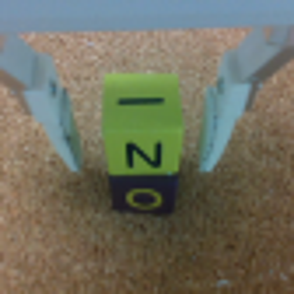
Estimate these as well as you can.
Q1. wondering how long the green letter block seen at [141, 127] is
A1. Roughly 45 millimetres.

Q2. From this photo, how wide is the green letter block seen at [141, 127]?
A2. Roughly 32 millimetres.

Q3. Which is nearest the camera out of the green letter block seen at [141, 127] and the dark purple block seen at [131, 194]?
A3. The green letter block.

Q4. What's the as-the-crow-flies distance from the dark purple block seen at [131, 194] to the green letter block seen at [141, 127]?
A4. Roughly 49 millimetres.

